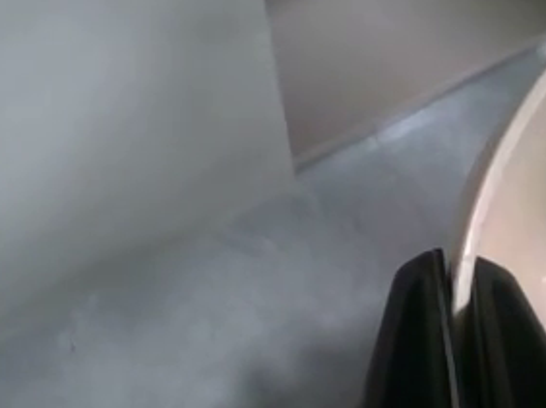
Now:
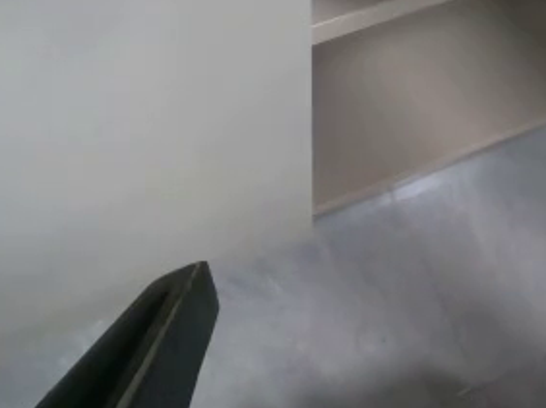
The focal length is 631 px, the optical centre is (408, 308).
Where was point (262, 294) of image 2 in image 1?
[253, 253]
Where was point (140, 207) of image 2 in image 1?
[106, 173]
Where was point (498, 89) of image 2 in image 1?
[477, 14]
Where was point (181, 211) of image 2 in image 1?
[151, 173]
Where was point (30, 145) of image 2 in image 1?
out of view
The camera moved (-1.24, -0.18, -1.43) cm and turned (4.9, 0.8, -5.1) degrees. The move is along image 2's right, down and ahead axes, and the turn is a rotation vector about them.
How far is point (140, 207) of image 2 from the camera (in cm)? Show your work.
In image 1: (106, 173)
Lens distortion: small
With the camera's turn undone = (106, 173) rotated by (-4.9, -0.8, 5.1) degrees = (111, 202)
Shift in x = 111 − 140 = -29 px
Pixels from centre = 111 − 408 = -297 px
Depth = (focal length × move right − pixels from centre × move ahead) / shift = (631 × (-1.24) − (-297) × (-1.43)) / (-29) = (-782.44 − 424.71) / (-29) = -1207.15 / (-29) = 41.6 cm
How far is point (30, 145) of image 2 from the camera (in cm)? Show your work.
In image 1: out of view, so can't triangulate
Depth ≈ 29.7 cm
